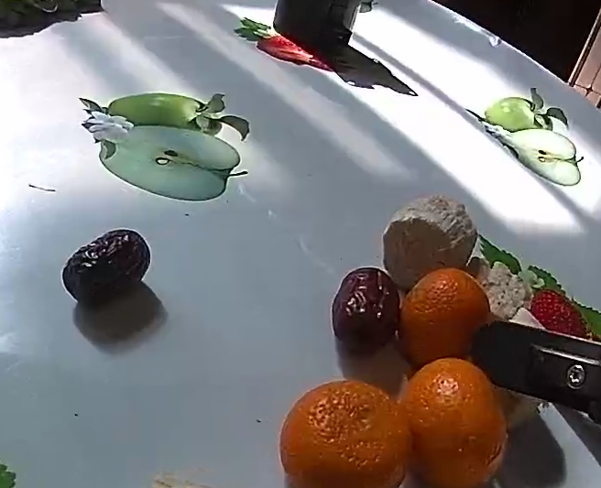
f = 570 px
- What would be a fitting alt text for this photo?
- Small oranges, wrinkled dried dates and a pale lumpy ball sit on a sunlit white surface printed with fruit pictures.
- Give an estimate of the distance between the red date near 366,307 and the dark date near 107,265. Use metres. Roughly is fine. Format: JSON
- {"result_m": 0.08}
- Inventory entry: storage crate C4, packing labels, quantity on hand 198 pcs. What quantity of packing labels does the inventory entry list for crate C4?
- 198 pcs
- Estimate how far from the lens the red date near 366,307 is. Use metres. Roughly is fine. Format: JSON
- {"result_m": 0.17}
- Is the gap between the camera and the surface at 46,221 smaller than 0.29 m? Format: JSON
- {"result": true}
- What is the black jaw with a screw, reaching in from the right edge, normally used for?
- Gripping and picking up objects
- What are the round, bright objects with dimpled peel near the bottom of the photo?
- They are small orange citrus fruits, like mandarins.
